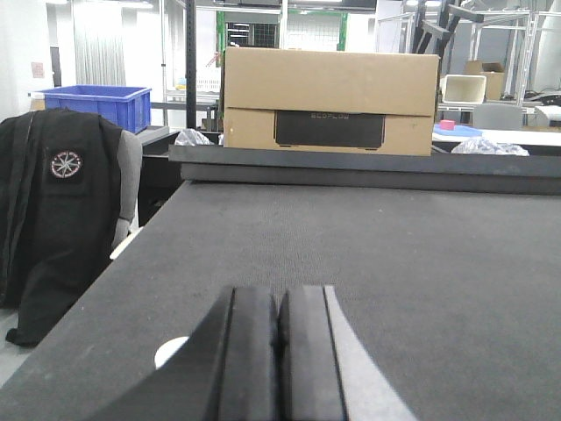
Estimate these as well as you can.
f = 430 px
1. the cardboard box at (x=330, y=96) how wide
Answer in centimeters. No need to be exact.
22 cm
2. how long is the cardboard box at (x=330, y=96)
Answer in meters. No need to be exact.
0.47 m
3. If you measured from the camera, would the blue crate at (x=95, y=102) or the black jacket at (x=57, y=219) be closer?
the black jacket
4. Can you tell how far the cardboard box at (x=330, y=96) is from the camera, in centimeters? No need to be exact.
95 cm
